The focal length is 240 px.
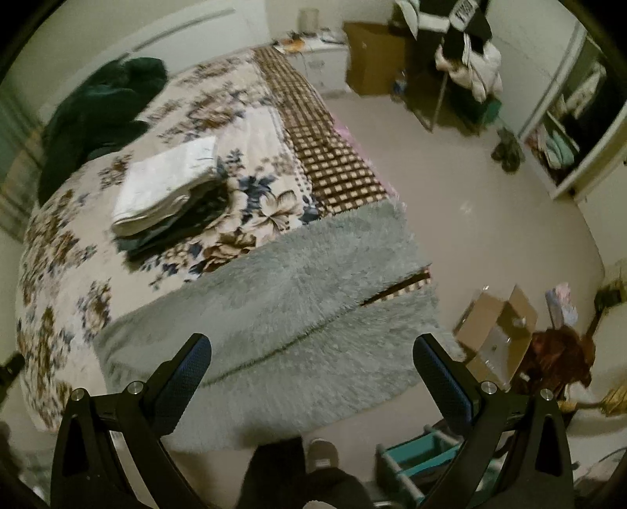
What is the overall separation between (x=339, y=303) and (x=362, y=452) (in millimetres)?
802

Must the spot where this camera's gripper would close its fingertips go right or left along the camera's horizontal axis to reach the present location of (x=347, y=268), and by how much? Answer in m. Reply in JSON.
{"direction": "right", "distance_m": 0.089}

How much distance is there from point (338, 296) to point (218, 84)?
135.3 centimetres

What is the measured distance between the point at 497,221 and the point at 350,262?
4.619 feet

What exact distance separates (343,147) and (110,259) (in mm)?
919

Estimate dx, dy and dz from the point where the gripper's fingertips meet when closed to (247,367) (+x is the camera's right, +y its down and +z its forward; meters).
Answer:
(-0.147, 0.199, 0.381)

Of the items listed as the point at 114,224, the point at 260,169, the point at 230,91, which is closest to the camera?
the point at 114,224

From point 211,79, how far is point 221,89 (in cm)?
24.0

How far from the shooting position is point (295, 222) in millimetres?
646

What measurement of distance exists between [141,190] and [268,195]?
0.377 metres

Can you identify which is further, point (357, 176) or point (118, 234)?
point (357, 176)

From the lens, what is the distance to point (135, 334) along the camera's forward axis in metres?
0.553

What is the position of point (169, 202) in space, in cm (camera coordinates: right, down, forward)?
(-36.4, -16.1, 52.7)

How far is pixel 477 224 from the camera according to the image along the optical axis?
128.0cm

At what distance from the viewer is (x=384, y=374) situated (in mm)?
536

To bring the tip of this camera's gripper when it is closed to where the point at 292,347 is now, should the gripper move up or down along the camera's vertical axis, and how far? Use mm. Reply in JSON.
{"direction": "down", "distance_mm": 152}

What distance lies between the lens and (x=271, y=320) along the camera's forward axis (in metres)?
0.560

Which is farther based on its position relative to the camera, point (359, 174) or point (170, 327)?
point (359, 174)

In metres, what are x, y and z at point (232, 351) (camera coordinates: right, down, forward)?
(-0.188, 0.208, 0.533)

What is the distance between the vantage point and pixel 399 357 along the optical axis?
549 millimetres

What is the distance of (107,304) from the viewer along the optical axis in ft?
1.913

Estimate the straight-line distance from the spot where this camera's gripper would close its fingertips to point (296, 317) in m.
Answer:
0.443

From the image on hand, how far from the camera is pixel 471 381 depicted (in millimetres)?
80

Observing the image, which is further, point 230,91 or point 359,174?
point 230,91

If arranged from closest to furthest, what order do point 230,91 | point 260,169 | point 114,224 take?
point 114,224 < point 260,169 < point 230,91

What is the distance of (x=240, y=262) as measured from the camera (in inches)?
23.87

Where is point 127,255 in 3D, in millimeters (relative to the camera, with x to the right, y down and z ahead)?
(-610, -34, 634)
